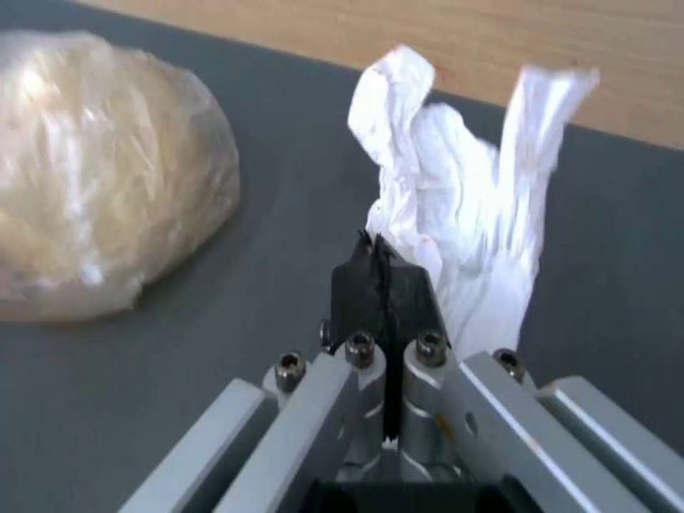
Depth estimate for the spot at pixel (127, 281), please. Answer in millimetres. Approximately 131 mm.
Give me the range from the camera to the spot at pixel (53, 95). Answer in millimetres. Approximately 109 mm.
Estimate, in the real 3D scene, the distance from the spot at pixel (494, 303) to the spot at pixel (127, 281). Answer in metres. Approximately 0.143 m.
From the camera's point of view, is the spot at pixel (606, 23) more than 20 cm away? Yes.
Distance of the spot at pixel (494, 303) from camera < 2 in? No.
